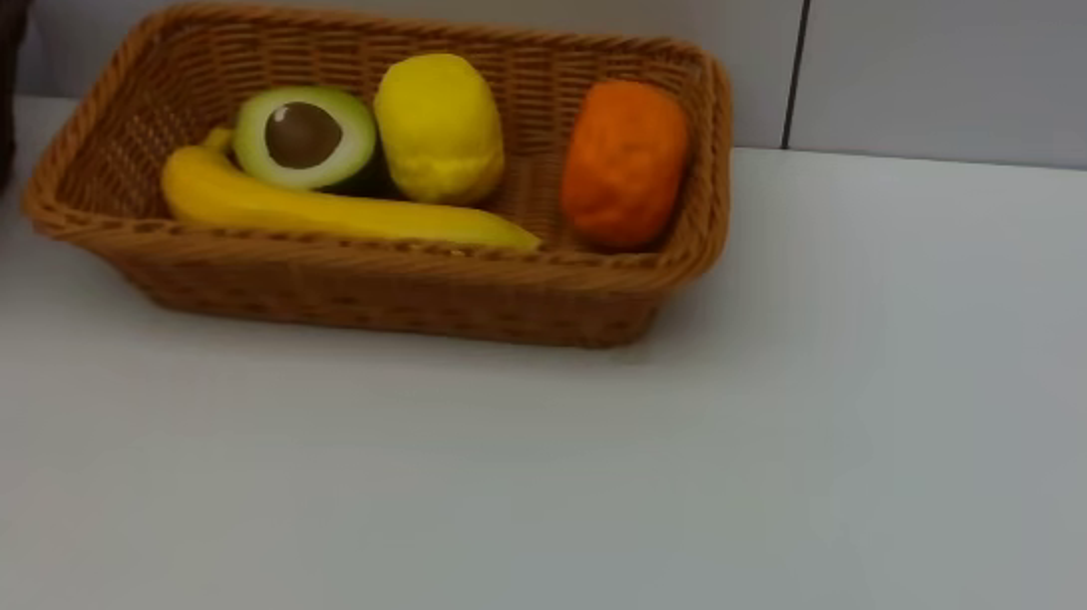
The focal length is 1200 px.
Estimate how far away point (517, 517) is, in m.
0.49
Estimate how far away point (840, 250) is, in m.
0.62
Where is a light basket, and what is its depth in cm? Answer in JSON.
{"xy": [381, 298], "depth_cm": 52.7}
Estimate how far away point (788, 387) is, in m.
0.55
